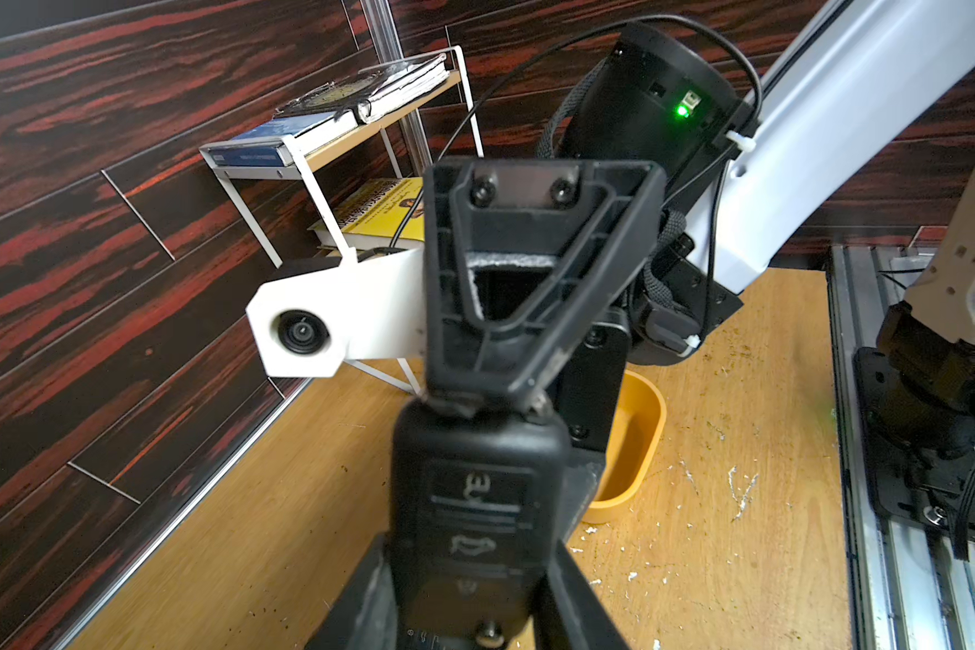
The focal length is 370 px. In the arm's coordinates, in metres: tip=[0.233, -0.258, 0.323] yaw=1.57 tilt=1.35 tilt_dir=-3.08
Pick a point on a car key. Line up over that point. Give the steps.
Car key: at (476, 504)
Going straight down, the gripper lands at: (458, 545)
Offset right in the image ≈ 0.011 m
Offset up in the image ≈ -0.005 m, ignoring height (the point only appears above the landing spot because of the viewpoint)
Image right, in the arm's axes = (cos(yaw), sin(yaw)) = (cos(1.57), sin(1.57)) = (0.001, 1.000)
Image up, in the arm's axes = (-sin(yaw), cos(yaw)) = (-1.000, 0.001)
Move = offset right × image right + offset up × image up = 0.011 × (0.001, 1.000) + (-0.005) × (-1.000, 0.001) = (0.005, 0.011) m
Target = tip + move = (0.233, -0.258) + (0.005, 0.011) = (0.238, -0.247) m
Distance to move = √(0.005² + 0.011²) = 0.012 m
Already lined up (within 0.02 m)? 0.012 < 0.02, so yes
